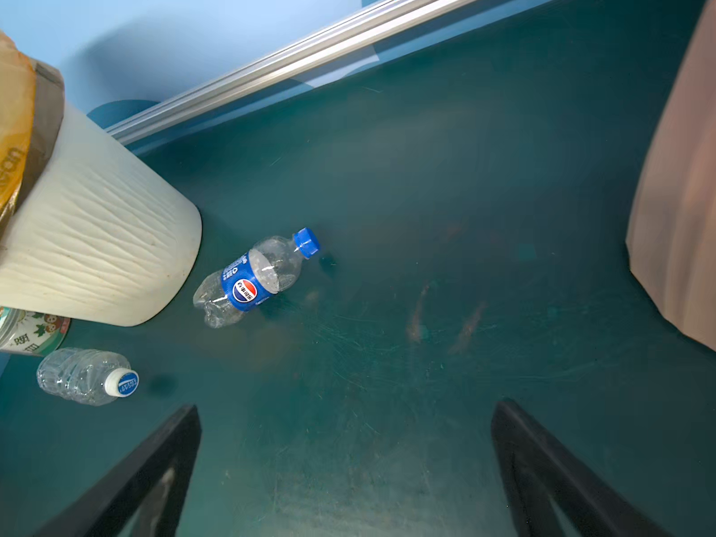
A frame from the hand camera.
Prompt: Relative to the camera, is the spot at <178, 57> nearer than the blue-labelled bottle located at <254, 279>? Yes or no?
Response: No.

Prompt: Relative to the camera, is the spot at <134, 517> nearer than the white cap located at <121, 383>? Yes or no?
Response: Yes.

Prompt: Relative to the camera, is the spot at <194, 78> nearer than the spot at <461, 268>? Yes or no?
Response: No.

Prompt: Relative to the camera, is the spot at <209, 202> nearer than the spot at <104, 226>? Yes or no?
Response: No.

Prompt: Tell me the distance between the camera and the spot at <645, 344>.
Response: 9.5 inches.

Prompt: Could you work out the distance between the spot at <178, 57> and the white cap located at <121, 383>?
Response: 19.0 inches.

